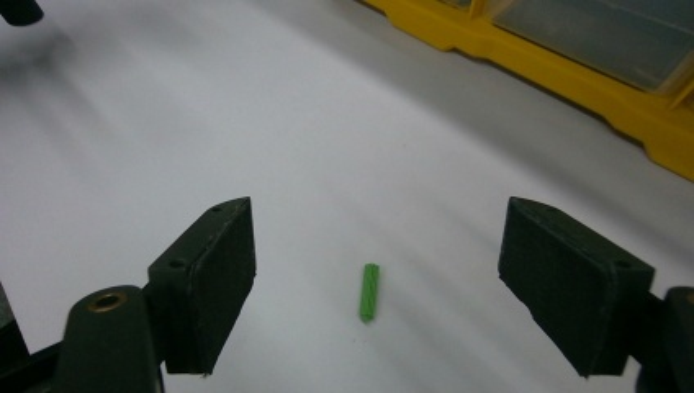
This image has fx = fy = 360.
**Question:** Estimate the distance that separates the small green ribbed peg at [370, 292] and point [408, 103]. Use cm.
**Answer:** 12.5 cm

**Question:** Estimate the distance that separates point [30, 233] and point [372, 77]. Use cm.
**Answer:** 22.0 cm

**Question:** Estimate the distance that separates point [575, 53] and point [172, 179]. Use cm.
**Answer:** 24.0 cm

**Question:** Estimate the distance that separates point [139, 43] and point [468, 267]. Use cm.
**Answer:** 29.2 cm

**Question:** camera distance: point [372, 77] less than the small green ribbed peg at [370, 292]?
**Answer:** Nope

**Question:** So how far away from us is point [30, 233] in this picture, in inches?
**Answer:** 7.5 in

